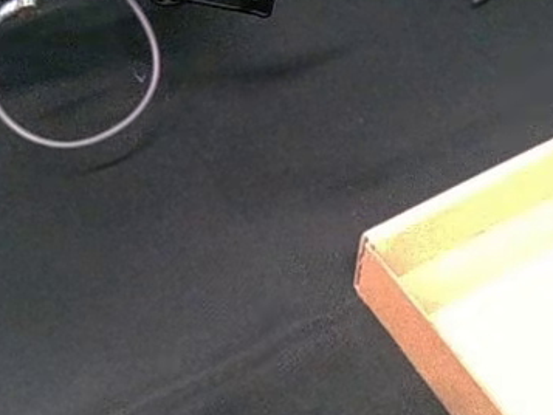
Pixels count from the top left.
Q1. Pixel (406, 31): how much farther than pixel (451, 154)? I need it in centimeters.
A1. 5.7

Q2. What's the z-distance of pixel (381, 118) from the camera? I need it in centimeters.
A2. 33.6

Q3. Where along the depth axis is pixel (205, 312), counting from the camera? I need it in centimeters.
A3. 26.5

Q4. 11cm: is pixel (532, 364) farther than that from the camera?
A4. yes

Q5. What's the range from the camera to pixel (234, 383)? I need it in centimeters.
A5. 24.5

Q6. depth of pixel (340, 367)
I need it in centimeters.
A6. 25.0

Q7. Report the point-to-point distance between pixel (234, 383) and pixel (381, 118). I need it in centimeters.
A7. 16.6

